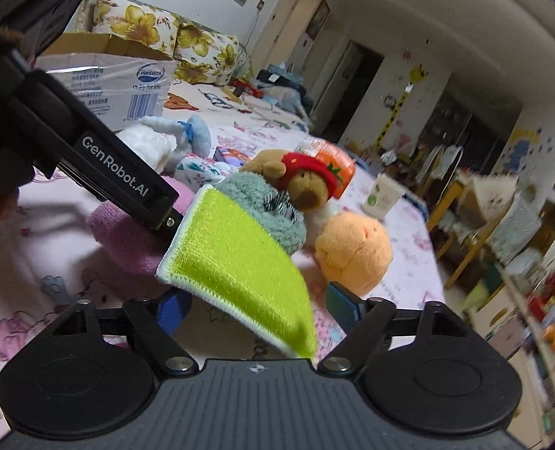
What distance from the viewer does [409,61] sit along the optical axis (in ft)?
9.70

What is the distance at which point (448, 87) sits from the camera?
10.439 feet

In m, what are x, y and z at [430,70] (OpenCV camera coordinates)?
(2.203, -2.140, 2.885)

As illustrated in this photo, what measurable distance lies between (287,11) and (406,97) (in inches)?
79.94

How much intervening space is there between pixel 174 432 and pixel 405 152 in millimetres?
3947

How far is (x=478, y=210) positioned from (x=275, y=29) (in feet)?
8.04

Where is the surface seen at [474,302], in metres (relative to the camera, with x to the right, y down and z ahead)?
(1.151, 0.453, 1.208)

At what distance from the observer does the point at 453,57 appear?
2.28 meters

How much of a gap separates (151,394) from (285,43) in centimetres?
304.5

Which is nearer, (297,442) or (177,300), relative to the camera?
(297,442)

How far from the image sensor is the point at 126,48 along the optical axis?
0.930ft

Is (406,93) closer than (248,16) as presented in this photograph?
No

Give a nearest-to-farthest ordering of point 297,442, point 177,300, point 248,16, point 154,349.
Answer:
point 297,442, point 154,349, point 177,300, point 248,16

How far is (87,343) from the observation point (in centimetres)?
5.2

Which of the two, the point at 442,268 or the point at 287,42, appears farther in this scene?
the point at 287,42

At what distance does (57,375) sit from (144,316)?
0.04 m

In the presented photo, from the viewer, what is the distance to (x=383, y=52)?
305.1 cm

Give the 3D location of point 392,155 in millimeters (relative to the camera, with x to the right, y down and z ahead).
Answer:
(1558, -921, 3315)

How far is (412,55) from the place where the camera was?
2.91 metres

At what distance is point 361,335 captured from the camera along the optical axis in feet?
0.23

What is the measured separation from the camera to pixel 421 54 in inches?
112.06

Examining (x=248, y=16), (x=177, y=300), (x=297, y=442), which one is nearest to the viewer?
(x=297, y=442)

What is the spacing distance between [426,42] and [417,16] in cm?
60.4
